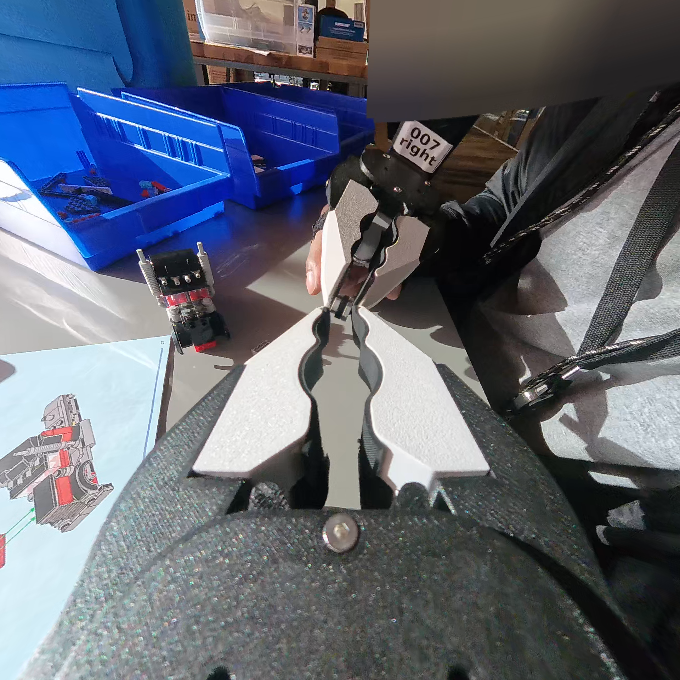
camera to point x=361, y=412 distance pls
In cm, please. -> 21.1 centimetres
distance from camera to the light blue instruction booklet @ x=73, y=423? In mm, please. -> 182 millimetres
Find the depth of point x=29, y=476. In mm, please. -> 159 millimetres
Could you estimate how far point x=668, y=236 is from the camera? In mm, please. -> 166 millimetres
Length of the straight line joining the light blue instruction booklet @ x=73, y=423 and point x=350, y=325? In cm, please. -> 21.4 centimetres
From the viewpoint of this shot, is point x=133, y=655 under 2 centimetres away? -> no
